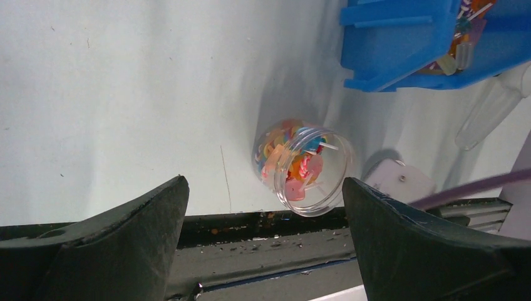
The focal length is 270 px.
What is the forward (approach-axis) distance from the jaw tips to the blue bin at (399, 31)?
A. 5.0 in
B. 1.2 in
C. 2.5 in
A
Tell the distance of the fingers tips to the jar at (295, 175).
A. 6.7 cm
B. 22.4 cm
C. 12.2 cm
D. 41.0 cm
C
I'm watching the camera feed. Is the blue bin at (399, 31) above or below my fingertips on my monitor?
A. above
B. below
A
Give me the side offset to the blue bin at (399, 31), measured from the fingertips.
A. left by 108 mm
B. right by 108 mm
B
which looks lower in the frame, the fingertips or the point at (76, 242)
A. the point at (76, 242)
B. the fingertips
A
